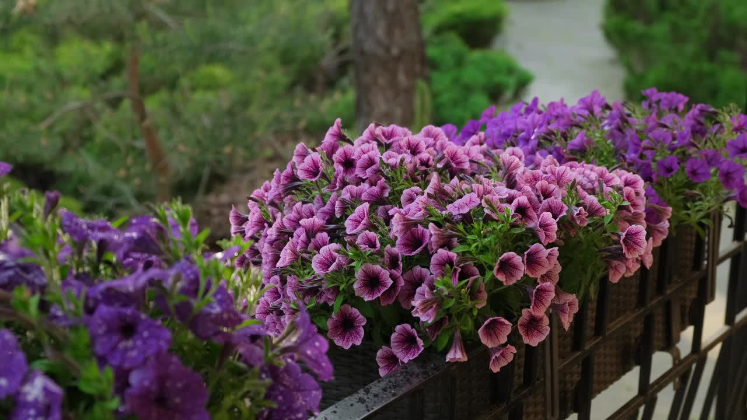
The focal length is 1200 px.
the pink petunia flower at [346, 326]_width (m): 0.05
the purple petunia flower at [126, 335] physical width (m): 0.07
camera depth of the purple petunia flower at [126, 335] (m): 1.07
measured depth of the flower cluster at [439, 239] (m): 1.42
